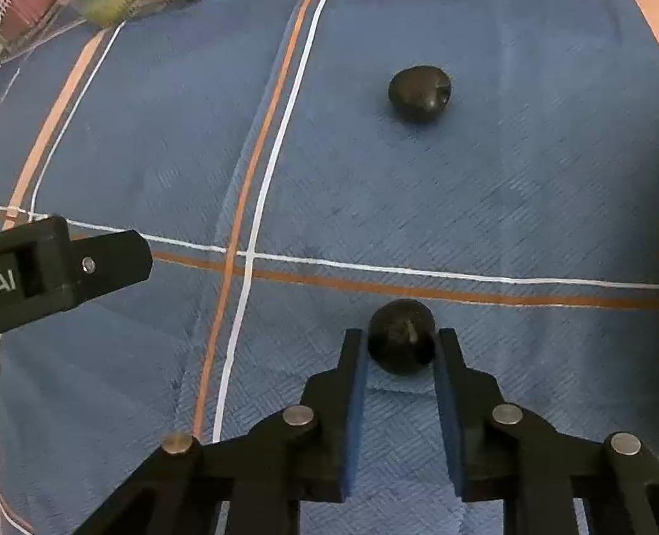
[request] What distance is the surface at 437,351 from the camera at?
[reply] About 11.3 centimetres
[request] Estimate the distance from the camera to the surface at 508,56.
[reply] About 15.0 centimetres
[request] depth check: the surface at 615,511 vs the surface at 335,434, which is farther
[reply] The surface at 335,434
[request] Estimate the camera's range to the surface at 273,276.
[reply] About 15.6 centimetres
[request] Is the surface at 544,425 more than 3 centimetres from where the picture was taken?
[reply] Yep
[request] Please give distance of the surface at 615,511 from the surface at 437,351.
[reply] About 7.2 centimetres
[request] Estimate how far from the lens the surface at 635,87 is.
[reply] About 12.6 centimetres
